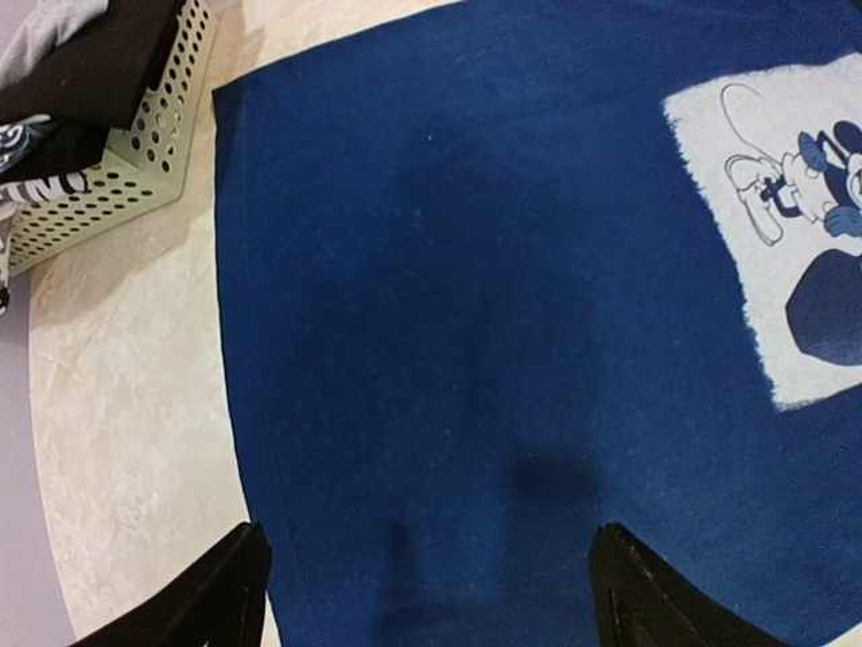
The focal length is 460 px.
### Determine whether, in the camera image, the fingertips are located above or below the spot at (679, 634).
above

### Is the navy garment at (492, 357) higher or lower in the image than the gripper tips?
higher

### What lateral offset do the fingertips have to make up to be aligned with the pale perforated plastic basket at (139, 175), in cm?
left: 18.0 cm

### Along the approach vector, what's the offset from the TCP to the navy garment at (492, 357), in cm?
11.3 cm

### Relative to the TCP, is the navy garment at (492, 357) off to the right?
yes

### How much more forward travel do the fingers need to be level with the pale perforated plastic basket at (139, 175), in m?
0.189 m

